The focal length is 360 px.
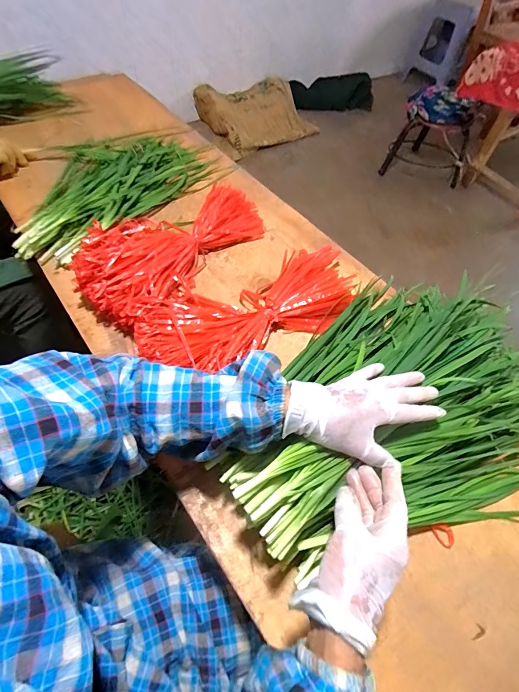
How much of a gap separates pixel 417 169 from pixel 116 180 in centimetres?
162.4

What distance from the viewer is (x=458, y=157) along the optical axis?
66.54 inches

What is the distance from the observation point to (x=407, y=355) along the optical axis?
43.2 centimetres

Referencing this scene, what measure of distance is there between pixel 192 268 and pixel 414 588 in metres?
0.517

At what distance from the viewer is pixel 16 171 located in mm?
726

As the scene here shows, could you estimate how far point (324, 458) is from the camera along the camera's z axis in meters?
0.351

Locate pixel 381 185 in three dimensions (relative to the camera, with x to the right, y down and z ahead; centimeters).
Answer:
(59.3, -78.3, 173.8)

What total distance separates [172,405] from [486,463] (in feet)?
1.236

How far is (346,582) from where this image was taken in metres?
0.257

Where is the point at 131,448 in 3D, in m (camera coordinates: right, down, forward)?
(-0.119, 0.095, 0.331)

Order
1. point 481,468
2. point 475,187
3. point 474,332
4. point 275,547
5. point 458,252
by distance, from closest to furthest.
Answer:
point 275,547, point 481,468, point 474,332, point 458,252, point 475,187

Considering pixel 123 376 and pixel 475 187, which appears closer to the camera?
pixel 123 376

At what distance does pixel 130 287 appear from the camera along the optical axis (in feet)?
1.676

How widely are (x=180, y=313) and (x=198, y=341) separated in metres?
0.052

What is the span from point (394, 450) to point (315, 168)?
1.617 m

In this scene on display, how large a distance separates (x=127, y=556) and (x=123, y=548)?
1.5 cm

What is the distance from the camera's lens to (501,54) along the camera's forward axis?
1.196 meters

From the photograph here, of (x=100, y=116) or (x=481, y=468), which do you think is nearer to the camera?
(x=481, y=468)

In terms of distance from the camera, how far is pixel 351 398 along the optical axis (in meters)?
0.349

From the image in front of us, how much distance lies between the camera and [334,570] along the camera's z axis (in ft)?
0.871

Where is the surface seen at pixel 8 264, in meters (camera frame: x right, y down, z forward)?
(-0.535, -0.175, 0.758)

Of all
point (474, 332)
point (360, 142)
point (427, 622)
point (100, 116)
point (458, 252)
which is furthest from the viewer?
point (360, 142)

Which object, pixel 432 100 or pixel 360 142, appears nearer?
pixel 432 100
